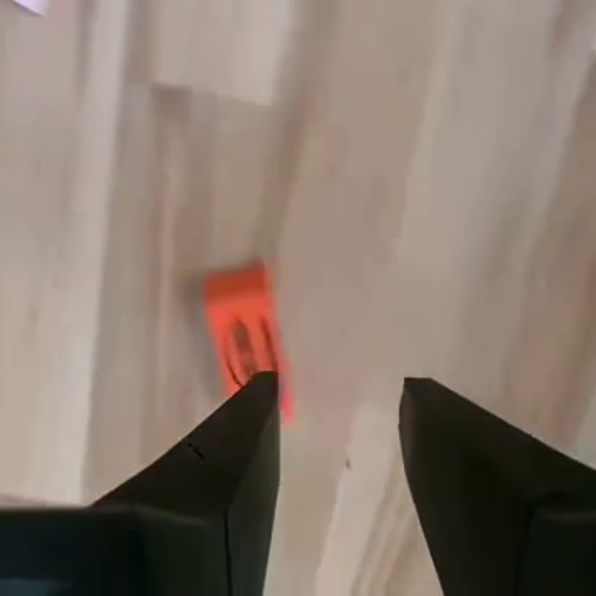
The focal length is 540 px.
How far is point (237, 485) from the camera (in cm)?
6.3
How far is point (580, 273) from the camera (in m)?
0.170
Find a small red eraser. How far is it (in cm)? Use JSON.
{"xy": [249, 338], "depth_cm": 17.0}
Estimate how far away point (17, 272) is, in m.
0.167
